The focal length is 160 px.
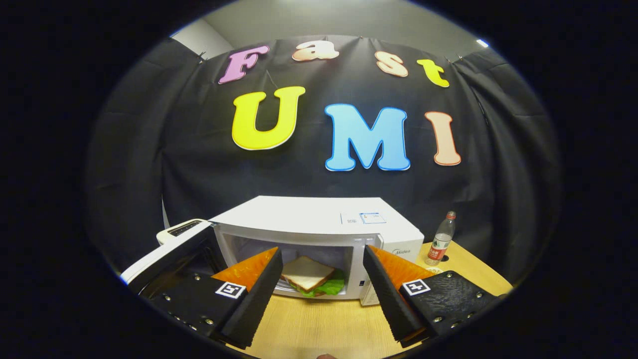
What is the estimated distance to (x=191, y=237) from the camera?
18.5 cm

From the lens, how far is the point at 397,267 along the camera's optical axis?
0.314ft

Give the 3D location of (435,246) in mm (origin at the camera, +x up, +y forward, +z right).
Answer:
(-234, 383, 374)

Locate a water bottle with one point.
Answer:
[440, 238]

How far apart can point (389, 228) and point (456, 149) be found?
69.9 cm

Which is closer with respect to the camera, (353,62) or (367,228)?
(367,228)

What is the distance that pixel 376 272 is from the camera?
10.2cm

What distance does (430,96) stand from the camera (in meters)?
0.565

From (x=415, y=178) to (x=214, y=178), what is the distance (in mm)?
883

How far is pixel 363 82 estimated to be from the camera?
1.885 ft

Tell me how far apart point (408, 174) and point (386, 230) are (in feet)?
1.483

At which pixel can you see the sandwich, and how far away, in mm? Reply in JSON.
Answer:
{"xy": [306, 274], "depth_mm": 308}

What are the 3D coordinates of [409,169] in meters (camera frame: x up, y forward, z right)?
(0.062, 0.596, 0.371)

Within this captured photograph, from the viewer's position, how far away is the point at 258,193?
2.016 feet

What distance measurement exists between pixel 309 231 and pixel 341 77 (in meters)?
0.717

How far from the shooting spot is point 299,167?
23.79 inches

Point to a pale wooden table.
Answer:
(323, 329)

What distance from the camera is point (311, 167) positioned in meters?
0.603

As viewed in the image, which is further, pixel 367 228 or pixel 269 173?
pixel 269 173

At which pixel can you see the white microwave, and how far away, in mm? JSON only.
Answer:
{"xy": [319, 216], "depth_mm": 329}

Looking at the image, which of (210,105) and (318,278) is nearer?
(318,278)
